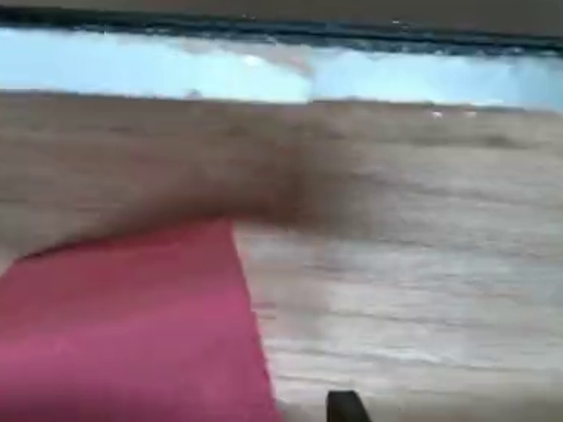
The red bag at <118, 404> sits 4.8 cm from the gripper's fingertips.
